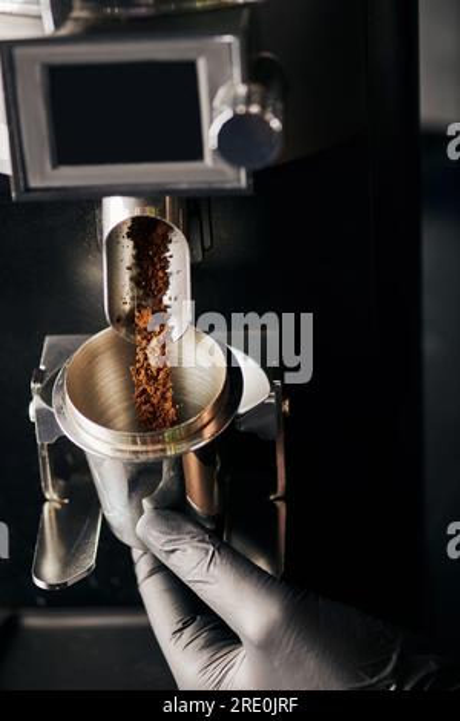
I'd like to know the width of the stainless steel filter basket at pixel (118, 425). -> About 58 millimetres, judging by the image.
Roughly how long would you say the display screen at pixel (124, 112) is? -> I'd guess 47 millimetres.
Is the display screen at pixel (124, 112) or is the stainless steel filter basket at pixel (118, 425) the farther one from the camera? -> The stainless steel filter basket is further away.
